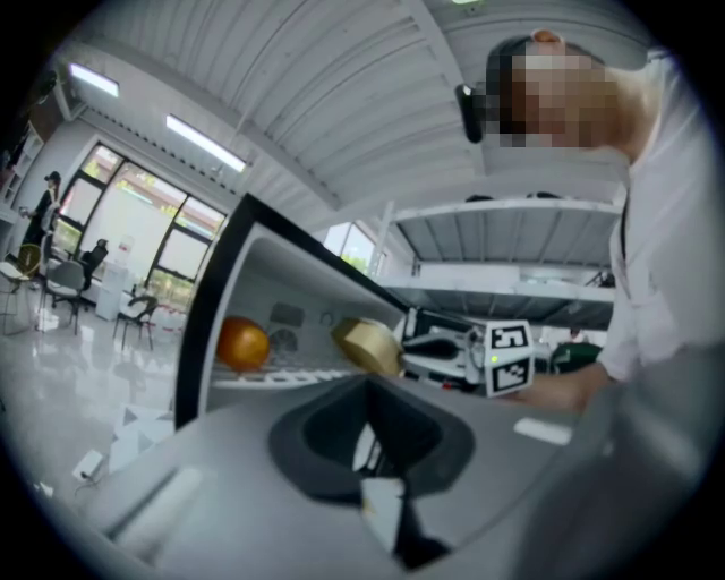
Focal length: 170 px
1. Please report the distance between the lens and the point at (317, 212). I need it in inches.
110.7
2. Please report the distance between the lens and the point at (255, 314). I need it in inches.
12.7
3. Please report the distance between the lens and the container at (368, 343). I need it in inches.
9.8
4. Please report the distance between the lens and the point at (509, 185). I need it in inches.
44.1
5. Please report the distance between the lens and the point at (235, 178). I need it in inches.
88.0
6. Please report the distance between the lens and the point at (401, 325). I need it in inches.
16.3
